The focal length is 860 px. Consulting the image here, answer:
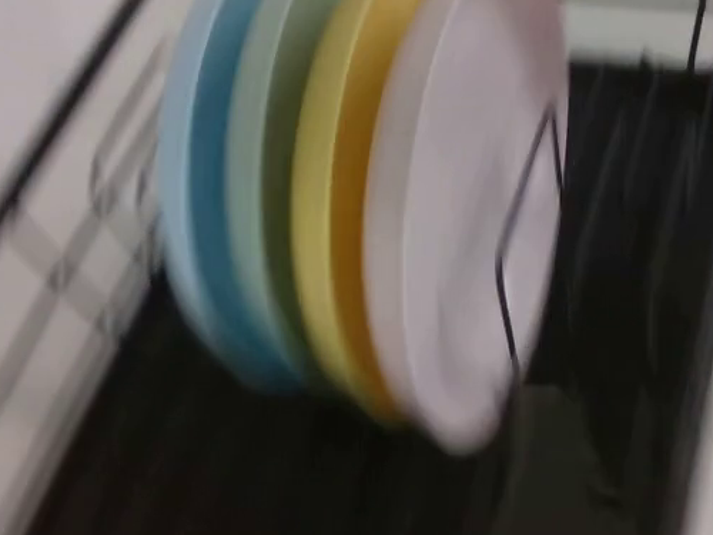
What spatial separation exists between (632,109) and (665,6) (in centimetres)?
7.6

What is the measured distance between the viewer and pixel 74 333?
0.521 metres

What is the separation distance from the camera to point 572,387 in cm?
39.8

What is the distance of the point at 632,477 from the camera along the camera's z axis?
0.369 m

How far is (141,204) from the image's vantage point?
555 millimetres

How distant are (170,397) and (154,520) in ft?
0.218

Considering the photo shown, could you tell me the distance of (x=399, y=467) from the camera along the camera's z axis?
405 mm

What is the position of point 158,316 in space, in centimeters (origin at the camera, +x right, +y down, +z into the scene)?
(-11.3, 2.8, 50.0)

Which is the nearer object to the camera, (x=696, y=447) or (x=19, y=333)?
(x=696, y=447)

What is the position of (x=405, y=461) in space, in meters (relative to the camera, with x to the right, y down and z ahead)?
(0.023, 0.091, 0.405)

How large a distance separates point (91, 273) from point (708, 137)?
36.4 centimetres

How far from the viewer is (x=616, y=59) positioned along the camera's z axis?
48.3cm

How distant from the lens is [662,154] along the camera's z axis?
44.1 cm

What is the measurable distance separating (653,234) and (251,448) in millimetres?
226

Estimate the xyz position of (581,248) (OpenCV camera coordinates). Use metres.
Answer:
(0.113, -0.009, 0.431)

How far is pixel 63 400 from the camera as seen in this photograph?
49.8 cm

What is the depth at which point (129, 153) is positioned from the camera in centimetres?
58.3

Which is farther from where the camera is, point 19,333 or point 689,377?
point 19,333

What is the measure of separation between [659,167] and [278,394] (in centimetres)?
22.7

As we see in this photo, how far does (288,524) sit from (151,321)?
0.500 ft
